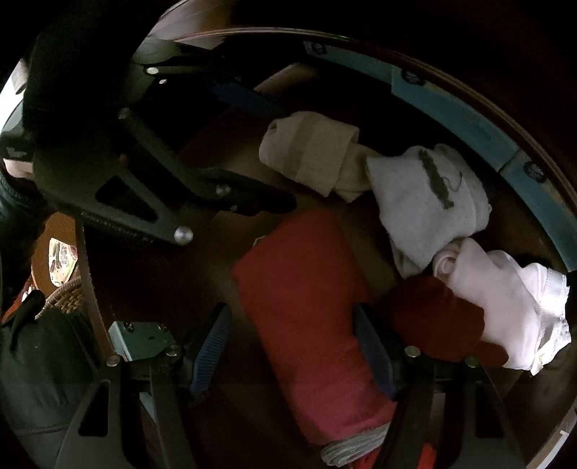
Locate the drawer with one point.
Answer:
(469, 118)

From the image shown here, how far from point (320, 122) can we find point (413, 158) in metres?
0.069

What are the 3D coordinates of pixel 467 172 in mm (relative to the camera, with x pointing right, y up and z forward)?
(108, 46, 97)

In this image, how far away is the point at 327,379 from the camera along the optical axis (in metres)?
0.091

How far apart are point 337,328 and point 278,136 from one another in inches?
5.22

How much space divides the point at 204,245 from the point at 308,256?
0.308 feet

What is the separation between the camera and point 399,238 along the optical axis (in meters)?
0.115

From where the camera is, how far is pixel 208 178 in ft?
0.279

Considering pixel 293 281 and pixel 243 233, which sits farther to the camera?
pixel 243 233

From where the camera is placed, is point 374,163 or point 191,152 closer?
point 374,163

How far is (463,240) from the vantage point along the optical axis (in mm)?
101

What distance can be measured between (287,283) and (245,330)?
61mm

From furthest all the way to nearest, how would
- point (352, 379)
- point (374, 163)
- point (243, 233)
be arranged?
point (243, 233), point (374, 163), point (352, 379)

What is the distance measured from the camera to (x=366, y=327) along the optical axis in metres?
0.090

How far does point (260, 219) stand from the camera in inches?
6.33

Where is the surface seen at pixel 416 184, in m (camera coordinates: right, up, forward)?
(0.071, 0.036, 0.108)

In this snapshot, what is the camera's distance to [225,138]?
0.630 feet

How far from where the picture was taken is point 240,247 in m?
0.160
